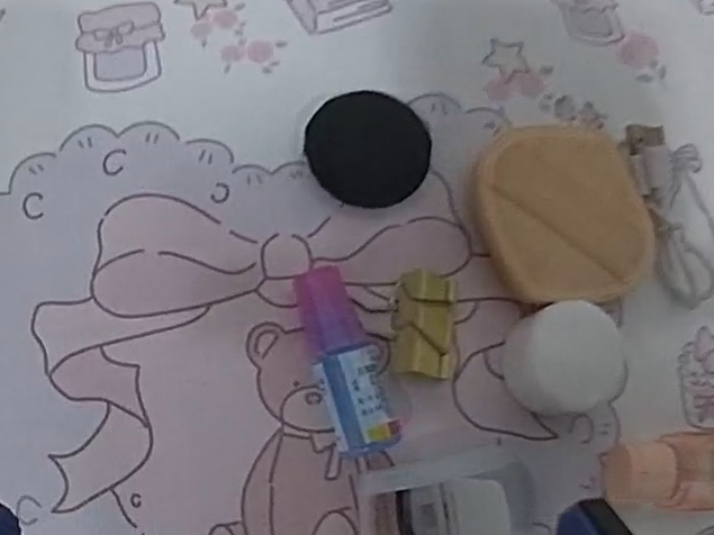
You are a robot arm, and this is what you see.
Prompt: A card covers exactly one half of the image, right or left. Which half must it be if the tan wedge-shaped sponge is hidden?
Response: right

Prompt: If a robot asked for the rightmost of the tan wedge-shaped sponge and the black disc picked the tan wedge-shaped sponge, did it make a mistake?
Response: no

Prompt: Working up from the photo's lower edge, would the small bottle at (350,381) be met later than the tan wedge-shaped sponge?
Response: no

